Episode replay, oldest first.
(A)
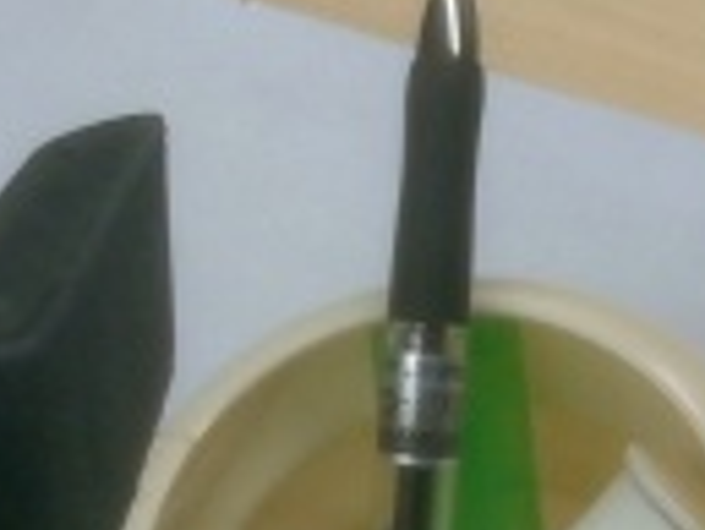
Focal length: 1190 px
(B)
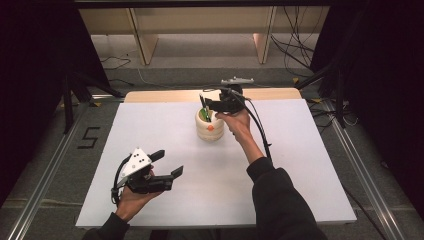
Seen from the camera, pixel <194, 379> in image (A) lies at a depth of 0.30 m.
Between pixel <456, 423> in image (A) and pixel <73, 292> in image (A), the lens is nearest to pixel <73, 292> in image (A).
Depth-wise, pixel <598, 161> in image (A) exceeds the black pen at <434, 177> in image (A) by 0.15 m.
